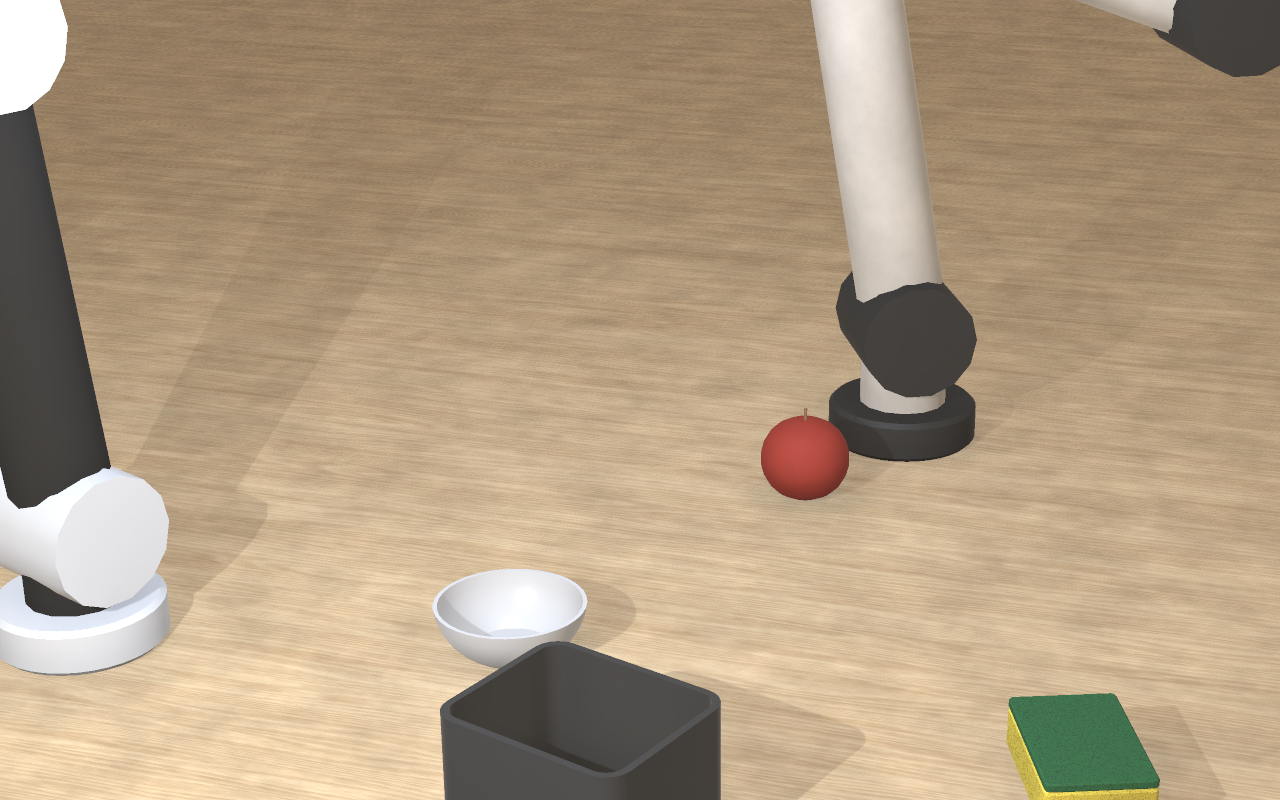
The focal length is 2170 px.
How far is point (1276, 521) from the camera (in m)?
1.74
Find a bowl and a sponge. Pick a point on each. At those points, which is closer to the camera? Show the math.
Bowl: pixel (508, 613), depth ≈ 158.3 cm
Sponge: pixel (1078, 749), depth ≈ 135.0 cm
Depths: 135.0 < 158.3
Closer: sponge
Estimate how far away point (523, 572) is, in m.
1.58
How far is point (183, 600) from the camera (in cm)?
163.6
